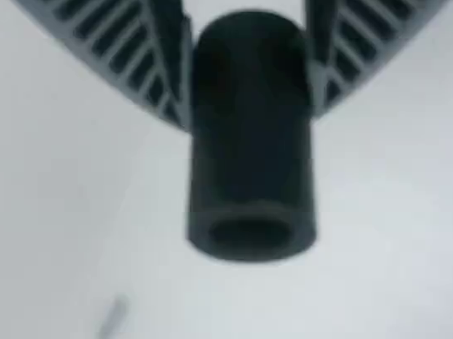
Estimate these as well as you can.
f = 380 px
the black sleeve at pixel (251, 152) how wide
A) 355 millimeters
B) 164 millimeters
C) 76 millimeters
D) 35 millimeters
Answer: D
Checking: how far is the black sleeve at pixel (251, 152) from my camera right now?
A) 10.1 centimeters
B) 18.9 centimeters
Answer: A
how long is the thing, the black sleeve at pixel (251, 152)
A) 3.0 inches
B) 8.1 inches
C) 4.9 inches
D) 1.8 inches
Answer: A
